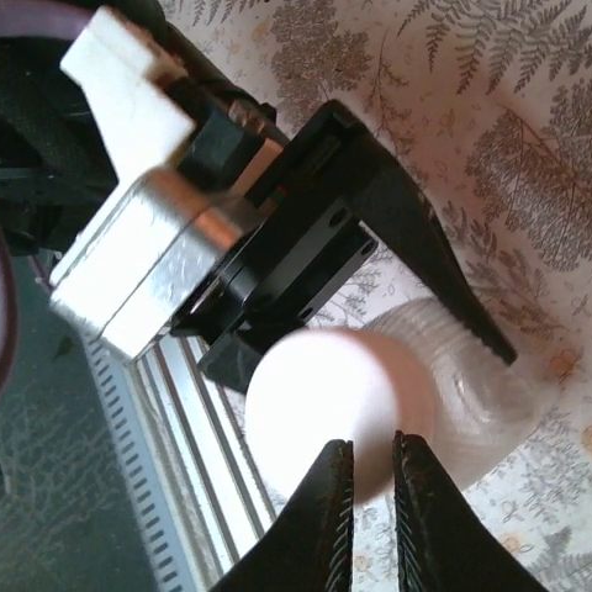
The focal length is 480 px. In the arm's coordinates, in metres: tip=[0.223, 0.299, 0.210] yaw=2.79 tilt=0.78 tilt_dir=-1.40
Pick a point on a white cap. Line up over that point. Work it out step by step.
White cap: at (353, 385)
Going straight down, the gripper lands at: (460, 435)
Offset right in the picture ≈ -0.003 m
Offset up in the picture ≈ 0.015 m
Picture right, in the arm's axes = (cos(yaw), sin(yaw)) = (cos(2.79), sin(2.79)) = (-0.939, 0.344)
Picture up, in the arm's axes = (-sin(yaw), cos(yaw)) = (-0.344, -0.939)
Move = offset right × picture right + offset up × picture up = -0.003 × (-0.939, 0.344) + 0.015 × (-0.344, -0.939) = (-0.002, -0.015) m
New position = tip + move = (0.223, 0.299) + (-0.002, -0.015) = (0.221, 0.284) m
Distance to move = √((-0.002)² + (-0.015)²) = 0.015 m
Lined up already (within 0.02 m)? 0.015 < 0.02, so yes
